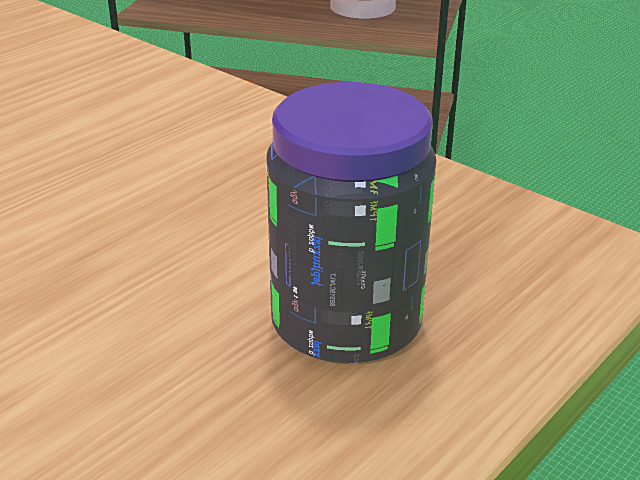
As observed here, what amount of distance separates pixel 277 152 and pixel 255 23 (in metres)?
1.103

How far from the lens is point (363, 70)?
2.286 meters

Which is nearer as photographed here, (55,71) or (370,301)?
(370,301)

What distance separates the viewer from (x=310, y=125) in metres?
0.366

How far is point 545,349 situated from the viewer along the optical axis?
0.422 meters

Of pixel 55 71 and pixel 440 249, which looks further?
pixel 55 71

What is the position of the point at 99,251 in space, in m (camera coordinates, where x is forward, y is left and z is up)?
(0.486, 0.118, -0.006)

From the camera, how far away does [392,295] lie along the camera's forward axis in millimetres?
390

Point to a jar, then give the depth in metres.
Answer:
[349,219], 0.362 metres

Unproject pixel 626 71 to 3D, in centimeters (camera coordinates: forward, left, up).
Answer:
(229.1, -77.6, 42.6)

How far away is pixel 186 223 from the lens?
20.08 inches

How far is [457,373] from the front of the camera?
0.408 m

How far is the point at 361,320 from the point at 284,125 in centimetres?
9.1

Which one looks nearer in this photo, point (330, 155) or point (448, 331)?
point (330, 155)

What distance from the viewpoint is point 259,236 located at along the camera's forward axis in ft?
1.639

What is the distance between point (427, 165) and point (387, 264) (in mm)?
44

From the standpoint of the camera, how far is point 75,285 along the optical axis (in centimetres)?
46.1

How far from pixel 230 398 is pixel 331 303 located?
61 mm
